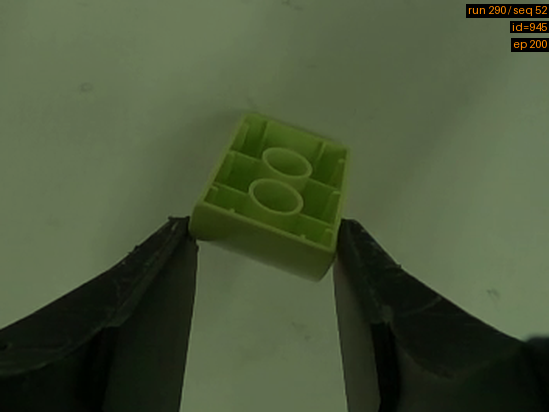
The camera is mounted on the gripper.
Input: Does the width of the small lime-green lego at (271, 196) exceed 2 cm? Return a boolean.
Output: true
